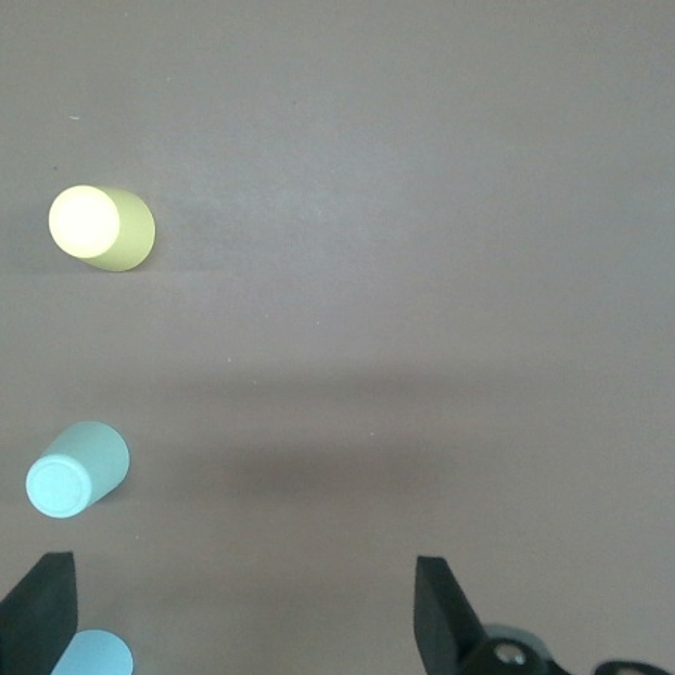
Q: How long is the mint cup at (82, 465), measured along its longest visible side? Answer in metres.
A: 0.098m
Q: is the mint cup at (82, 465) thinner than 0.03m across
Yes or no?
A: no
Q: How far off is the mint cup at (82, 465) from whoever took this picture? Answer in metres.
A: 0.485m
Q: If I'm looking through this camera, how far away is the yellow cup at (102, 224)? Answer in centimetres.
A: 45.2cm
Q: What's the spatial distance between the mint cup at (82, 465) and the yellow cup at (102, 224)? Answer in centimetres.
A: 20.1cm
